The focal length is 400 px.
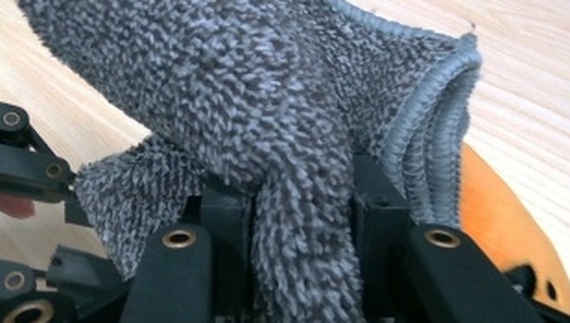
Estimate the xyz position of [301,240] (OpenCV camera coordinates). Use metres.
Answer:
(0.003, 0.014, 0.072)

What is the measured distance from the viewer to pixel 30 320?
5.6 cm

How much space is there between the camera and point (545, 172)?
23.4 cm

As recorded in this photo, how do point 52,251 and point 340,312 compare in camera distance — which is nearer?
point 340,312

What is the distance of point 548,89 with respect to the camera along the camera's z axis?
263mm

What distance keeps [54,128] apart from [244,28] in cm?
21.8

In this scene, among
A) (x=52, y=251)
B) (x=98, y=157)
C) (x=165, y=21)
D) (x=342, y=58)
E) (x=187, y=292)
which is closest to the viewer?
(x=187, y=292)

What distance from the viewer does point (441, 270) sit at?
0.209 ft

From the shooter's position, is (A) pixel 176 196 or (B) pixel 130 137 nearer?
(A) pixel 176 196

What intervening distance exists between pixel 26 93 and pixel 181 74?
0.241 m

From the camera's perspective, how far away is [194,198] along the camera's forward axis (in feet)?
0.281

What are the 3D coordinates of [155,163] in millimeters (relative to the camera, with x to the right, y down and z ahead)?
(-30, 0, 91)

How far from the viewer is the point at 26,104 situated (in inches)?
10.07

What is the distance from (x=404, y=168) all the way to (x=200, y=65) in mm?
58

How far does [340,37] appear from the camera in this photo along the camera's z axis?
120mm

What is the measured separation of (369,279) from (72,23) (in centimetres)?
8.0

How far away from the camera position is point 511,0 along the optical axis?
306mm

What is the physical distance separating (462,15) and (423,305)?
287mm

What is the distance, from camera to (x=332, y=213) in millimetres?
73

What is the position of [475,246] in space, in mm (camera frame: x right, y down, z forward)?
(32, 14, 70)

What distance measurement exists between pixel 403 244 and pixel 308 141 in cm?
2.5

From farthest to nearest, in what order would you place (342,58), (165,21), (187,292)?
(342,58), (165,21), (187,292)

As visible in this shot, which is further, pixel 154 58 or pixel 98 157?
pixel 98 157
